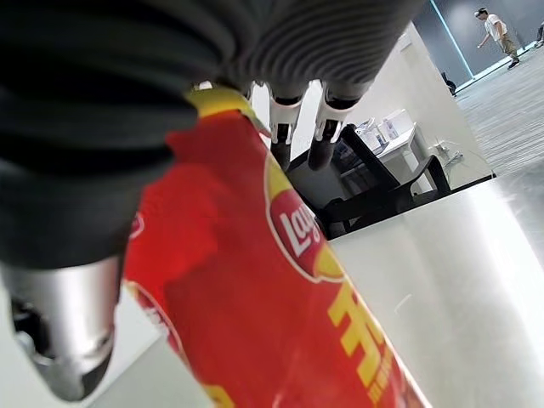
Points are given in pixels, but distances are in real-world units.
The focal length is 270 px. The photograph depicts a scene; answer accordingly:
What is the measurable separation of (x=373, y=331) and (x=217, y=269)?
5.6cm

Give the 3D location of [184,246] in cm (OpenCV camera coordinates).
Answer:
(-2.2, 0.9, 7.8)

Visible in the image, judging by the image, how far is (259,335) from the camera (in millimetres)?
78

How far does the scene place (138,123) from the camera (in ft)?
0.159

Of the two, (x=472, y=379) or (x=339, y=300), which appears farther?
(x=472, y=379)

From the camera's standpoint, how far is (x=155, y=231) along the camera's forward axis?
0.077 m

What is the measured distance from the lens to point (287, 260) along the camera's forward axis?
0.082 meters

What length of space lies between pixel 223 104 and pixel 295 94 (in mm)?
60

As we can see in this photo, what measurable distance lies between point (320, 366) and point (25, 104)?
0.295 ft

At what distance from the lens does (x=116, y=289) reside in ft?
0.206

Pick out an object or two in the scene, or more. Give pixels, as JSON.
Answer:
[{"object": "can", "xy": [272, 289]}]

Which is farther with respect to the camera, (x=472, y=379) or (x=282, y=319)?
(x=472, y=379)

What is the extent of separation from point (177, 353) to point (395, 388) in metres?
0.071

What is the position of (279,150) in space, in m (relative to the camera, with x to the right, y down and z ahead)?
(0.013, -0.044, 0.174)

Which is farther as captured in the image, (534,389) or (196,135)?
(534,389)

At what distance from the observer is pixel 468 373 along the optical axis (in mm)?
208

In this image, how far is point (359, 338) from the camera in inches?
3.34

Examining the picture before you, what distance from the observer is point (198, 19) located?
0.047 metres
